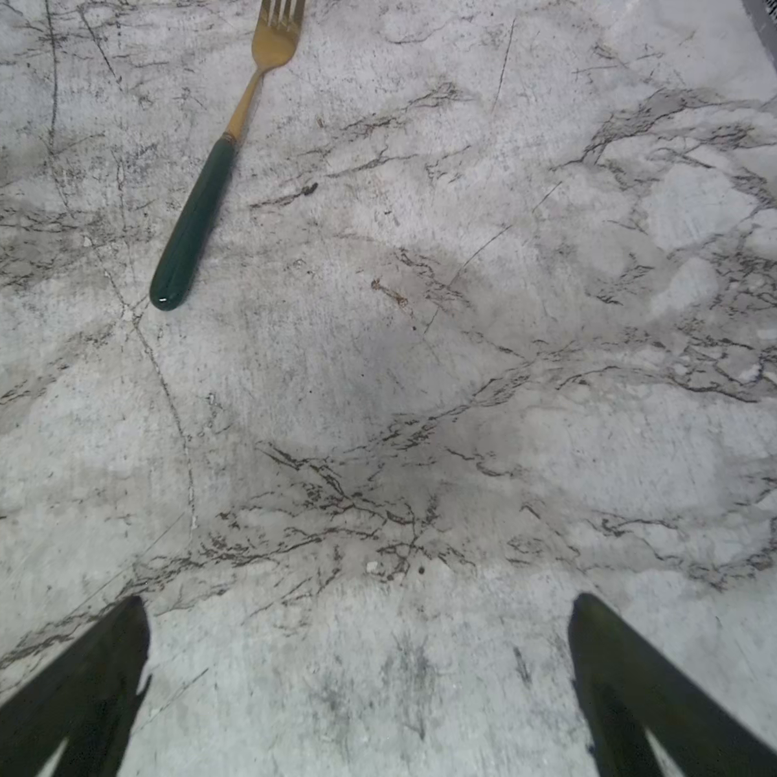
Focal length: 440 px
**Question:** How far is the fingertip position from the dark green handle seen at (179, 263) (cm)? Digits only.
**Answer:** 16.4

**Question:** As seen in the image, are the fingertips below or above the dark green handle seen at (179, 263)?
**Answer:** below

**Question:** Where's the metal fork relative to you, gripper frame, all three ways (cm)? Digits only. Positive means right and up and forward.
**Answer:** [-4.8, +14.2, +23.4]

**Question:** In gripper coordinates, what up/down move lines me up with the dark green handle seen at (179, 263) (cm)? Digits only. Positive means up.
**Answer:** +4.3

